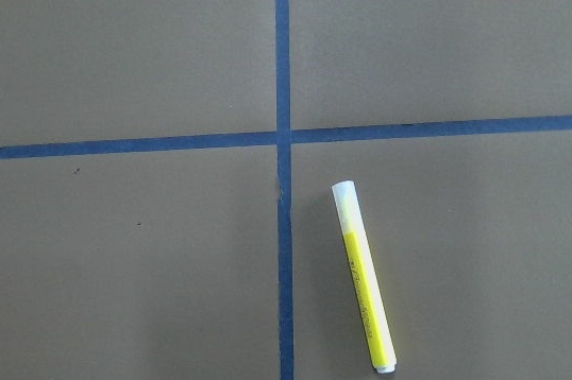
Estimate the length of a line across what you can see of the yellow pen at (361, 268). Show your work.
True size ≈ 13.3 cm
Opposite edges: (341, 183), (387, 373)
Size in the image = √((387 − 341)² + (373 − 183)²) = 195 px
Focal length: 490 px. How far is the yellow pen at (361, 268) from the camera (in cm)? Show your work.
Depth = focal length × true size ÷ size in the image = 490 × 13.3 ÷ 195 = 33.4 cm
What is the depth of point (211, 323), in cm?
35.6
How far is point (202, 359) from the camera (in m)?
0.35
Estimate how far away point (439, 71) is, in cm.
35.2
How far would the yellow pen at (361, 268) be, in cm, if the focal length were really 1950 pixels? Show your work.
Depth = focal length × true size ÷ size in the image = 1950 × 13.3 ÷ 195 = 133.0 cm
